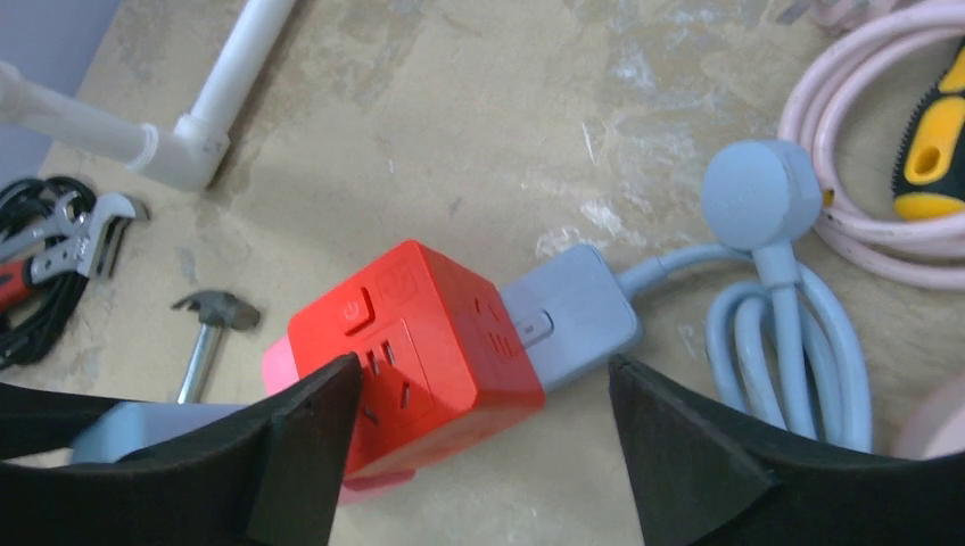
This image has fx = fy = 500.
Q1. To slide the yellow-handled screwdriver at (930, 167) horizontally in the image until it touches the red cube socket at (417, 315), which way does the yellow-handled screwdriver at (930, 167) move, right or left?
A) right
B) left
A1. B

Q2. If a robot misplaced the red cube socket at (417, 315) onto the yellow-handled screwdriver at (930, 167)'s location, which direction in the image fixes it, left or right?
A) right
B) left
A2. B

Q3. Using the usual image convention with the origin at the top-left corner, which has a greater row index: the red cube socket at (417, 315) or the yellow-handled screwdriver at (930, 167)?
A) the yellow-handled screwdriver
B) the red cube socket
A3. B

